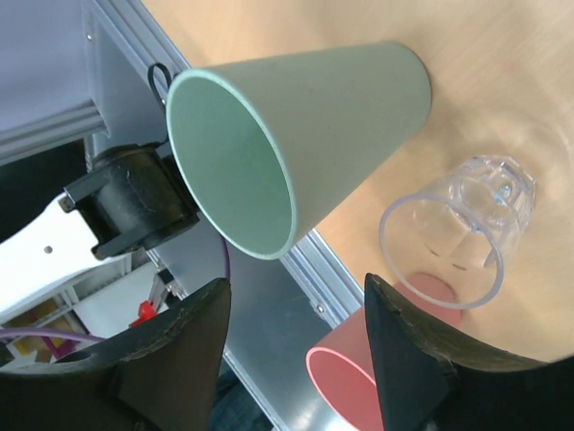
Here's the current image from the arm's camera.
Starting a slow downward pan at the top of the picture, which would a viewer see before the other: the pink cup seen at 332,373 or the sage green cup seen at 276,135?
The sage green cup.
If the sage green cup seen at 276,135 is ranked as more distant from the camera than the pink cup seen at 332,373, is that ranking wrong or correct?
Wrong.
